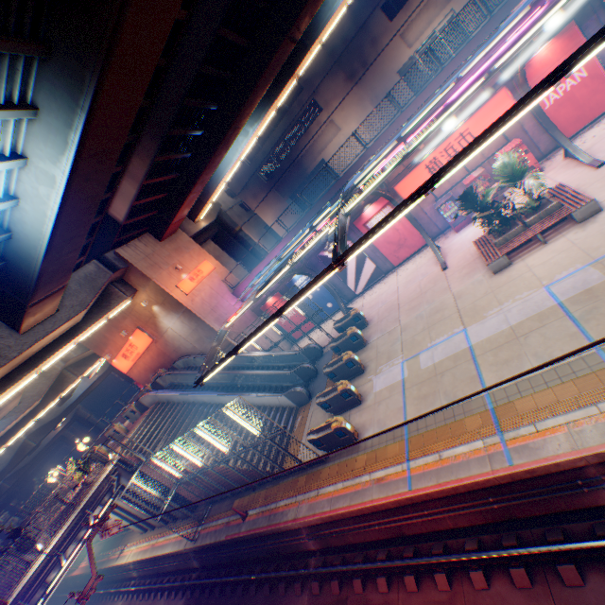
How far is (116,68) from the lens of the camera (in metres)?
7.93

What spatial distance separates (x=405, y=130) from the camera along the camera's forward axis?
11.1m

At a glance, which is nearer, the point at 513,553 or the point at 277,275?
the point at 513,553

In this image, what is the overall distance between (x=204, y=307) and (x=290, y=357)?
763 cm

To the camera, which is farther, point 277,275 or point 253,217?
point 253,217

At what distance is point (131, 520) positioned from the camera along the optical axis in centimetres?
2350

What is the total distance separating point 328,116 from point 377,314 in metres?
27.6

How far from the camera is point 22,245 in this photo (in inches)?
455

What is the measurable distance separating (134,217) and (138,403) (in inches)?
524

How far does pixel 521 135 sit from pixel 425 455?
16.7 metres

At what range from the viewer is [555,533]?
275 inches

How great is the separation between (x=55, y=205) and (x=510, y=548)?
16400 mm

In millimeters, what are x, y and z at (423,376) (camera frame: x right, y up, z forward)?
(4828, -2949, 12023)

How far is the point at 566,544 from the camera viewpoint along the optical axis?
21.5 feet

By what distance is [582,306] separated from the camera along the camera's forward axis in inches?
353

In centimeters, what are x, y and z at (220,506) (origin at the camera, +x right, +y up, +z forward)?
(-473, -1180, 1752)

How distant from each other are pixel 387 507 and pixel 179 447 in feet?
34.9

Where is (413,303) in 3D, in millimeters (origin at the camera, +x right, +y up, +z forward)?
(6013, -77, 16375)

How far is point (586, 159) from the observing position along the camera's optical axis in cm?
1316

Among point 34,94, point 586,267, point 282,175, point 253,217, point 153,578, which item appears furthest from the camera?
point 253,217

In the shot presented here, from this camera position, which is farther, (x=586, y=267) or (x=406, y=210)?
(x=586, y=267)

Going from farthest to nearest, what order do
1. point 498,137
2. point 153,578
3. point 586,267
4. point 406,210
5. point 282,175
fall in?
point 282,175
point 153,578
point 498,137
point 586,267
point 406,210

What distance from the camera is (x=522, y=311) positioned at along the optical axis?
10.5 metres
